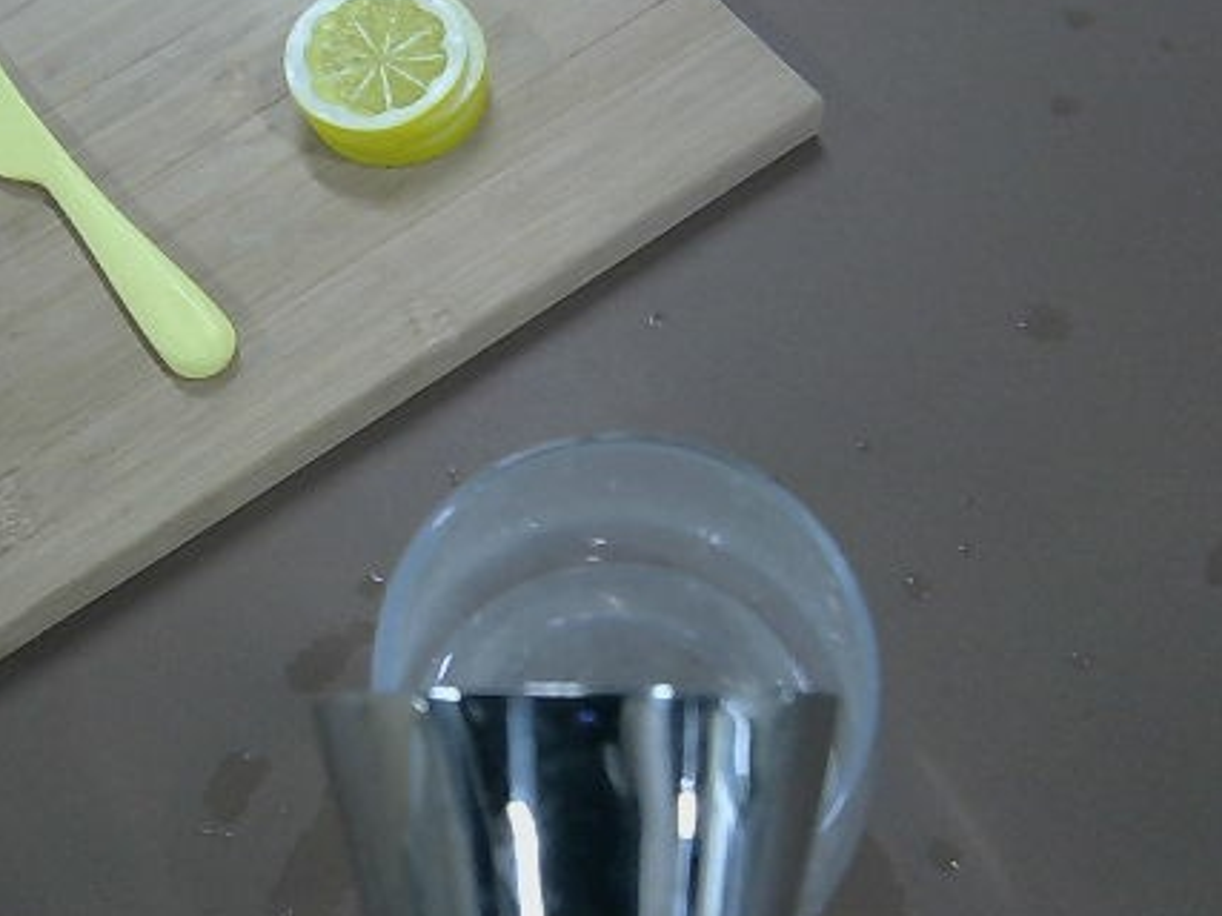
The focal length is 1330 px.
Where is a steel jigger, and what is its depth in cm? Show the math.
Location: (579, 863)
Opposite edges: (364, 910), (794, 910)
Span in the image = 794 − 364 = 430 px
Physical span ≈ 3.6 cm
Depth = focal length × physical span ÷ span in the image = 1330 × 3.6 ÷ 430 = 11.1 cm
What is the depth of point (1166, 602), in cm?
35.8
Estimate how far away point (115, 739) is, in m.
0.370
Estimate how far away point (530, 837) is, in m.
0.106
